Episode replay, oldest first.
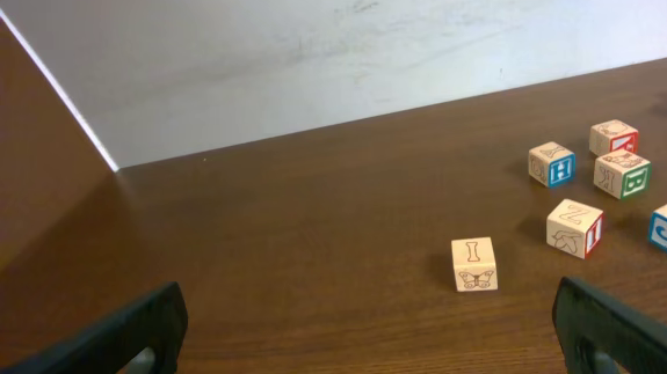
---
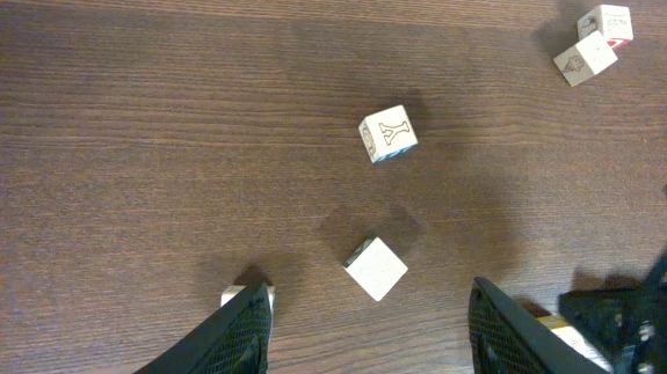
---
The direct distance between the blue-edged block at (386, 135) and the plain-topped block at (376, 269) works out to 9.2 centimetres.
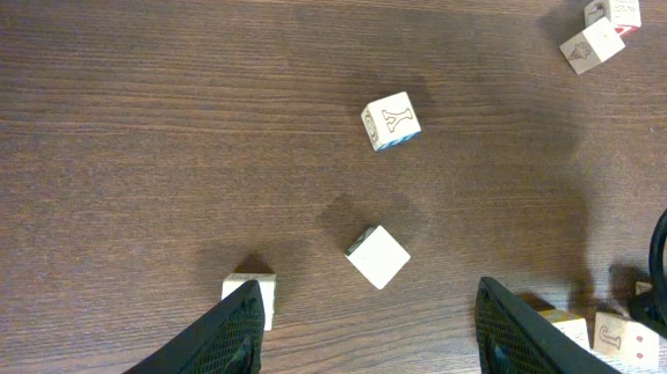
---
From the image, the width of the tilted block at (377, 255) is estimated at 3.4 centimetres.
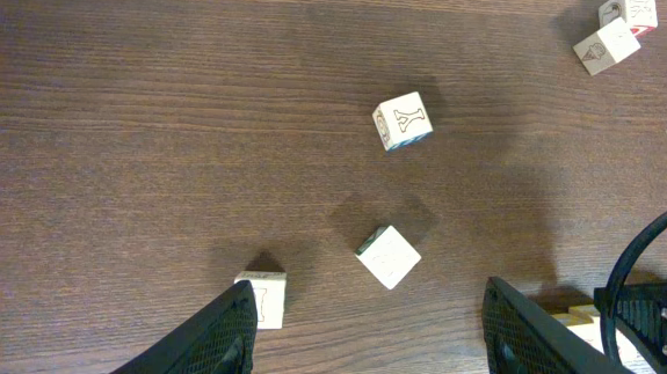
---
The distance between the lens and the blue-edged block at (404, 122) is 26.0 centimetres.
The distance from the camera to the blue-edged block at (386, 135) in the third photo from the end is 26.6 centimetres.
